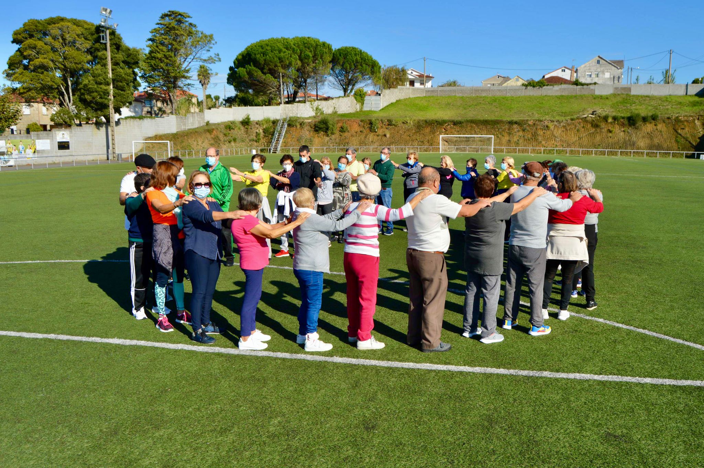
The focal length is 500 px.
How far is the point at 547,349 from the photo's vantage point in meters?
5.77

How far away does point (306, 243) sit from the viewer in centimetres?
538

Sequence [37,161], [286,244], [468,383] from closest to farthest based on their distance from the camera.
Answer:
[468,383]
[286,244]
[37,161]

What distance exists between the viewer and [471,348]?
19.1 feet

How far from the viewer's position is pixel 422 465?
148 inches

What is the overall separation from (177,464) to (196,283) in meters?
2.35

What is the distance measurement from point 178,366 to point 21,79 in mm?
54030

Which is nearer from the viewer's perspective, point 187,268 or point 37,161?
point 187,268

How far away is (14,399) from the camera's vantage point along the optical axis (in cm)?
473

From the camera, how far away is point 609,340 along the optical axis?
6004 millimetres

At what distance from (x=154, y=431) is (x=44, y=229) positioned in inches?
438

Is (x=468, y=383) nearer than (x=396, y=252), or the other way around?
(x=468, y=383)

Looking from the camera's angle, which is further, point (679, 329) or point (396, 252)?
point (396, 252)

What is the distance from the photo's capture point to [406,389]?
15.9 ft

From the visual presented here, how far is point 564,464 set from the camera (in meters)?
3.76

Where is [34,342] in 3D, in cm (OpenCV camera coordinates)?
(-383, 131, 601)

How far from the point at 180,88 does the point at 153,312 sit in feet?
215

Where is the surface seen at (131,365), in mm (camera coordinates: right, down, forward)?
(-2405, 1434, 5430)

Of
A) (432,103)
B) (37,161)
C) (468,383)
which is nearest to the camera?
(468,383)

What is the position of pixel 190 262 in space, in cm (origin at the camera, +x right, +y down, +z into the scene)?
(-186, 33, 573)

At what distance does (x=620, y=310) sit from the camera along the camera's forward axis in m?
7.03

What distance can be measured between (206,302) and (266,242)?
107cm

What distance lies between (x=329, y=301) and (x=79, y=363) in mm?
3414
